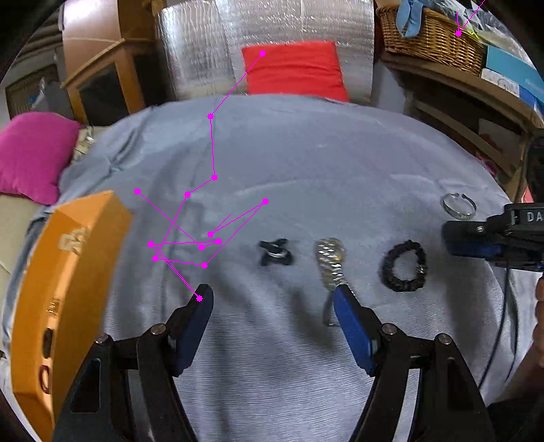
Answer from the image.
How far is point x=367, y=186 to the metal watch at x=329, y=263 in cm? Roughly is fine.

14 centimetres

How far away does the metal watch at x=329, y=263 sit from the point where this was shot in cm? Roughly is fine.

19 centimetres

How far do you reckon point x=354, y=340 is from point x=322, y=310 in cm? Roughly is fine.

9 centimetres

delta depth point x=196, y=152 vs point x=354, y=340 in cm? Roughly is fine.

32 centimetres

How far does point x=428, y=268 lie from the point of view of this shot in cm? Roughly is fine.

17 centimetres

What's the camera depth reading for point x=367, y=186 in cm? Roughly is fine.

26 centimetres

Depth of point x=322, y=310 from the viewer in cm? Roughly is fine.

16 centimetres

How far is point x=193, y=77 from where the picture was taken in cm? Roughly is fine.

74 centimetres

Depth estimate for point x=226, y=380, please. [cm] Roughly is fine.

13 centimetres

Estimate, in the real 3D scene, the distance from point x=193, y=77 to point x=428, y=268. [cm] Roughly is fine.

110 centimetres

